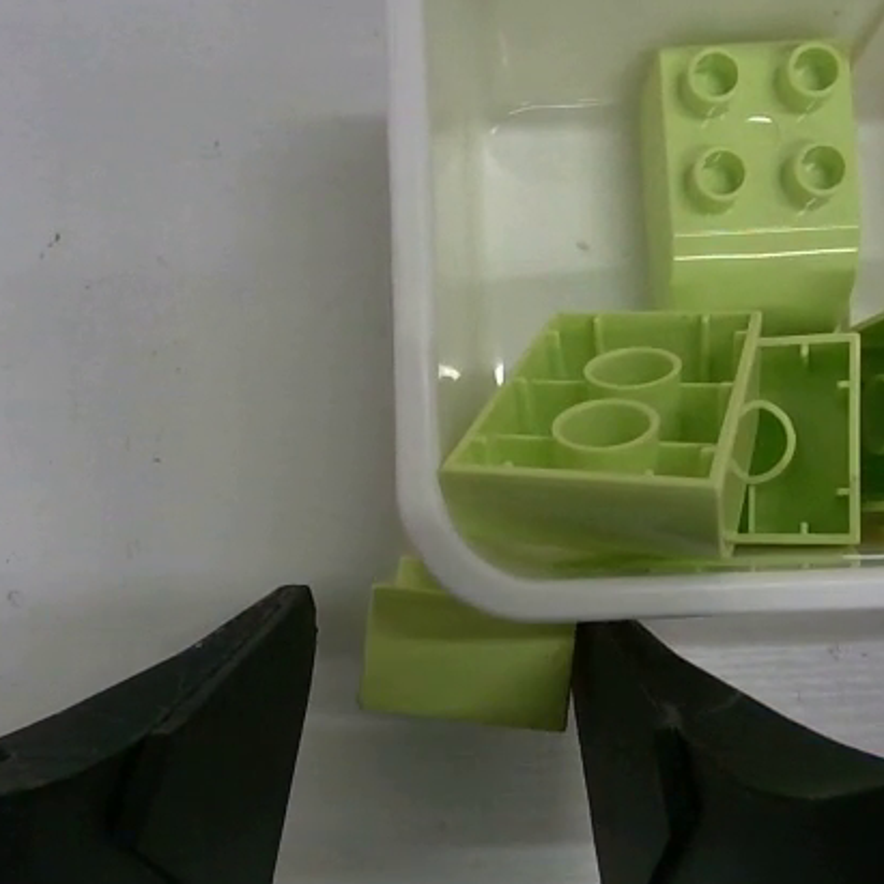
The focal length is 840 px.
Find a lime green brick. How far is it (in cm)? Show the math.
Location: (749, 127)
Opposite edges: (646, 195), (857, 184)
Span in pixels = √((857 - 646)² + (195 - 184)²) = 211 px
Real span ≈ 3.4 cm
Distance from the camera = focal length · real span / span in pixels = 840 · 3.4 / 211 = 13.5 cm
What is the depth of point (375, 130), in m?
0.159
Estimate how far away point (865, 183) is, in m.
0.154
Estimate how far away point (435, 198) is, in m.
0.102
